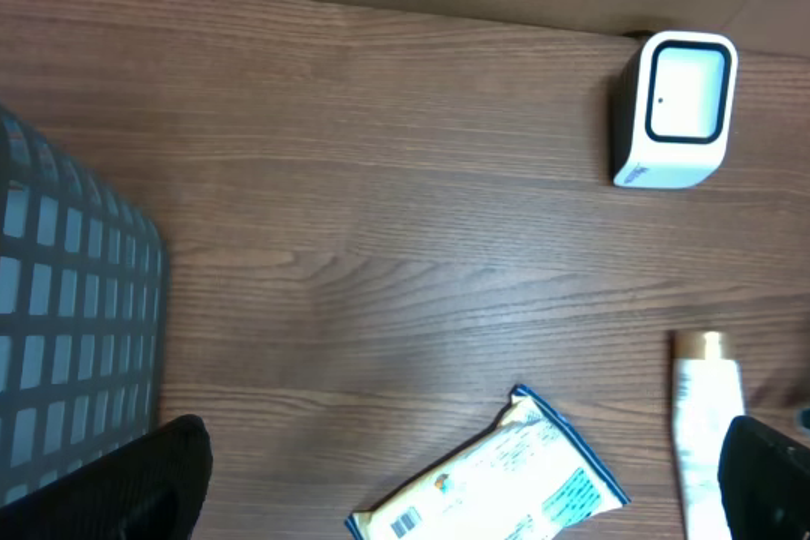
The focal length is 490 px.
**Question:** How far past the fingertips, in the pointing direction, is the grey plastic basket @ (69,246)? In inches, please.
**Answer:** 6.9

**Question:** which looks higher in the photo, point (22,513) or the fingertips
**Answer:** the fingertips

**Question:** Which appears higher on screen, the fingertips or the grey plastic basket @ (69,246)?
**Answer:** the grey plastic basket @ (69,246)

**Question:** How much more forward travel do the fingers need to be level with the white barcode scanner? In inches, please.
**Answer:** 14.7

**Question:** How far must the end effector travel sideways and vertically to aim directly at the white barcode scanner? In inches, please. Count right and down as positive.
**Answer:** 7.3, -1.1

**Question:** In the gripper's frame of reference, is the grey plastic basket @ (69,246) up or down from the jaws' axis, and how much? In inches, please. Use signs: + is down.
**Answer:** 1.3

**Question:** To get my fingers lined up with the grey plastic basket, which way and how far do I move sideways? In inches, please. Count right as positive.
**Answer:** -8.5

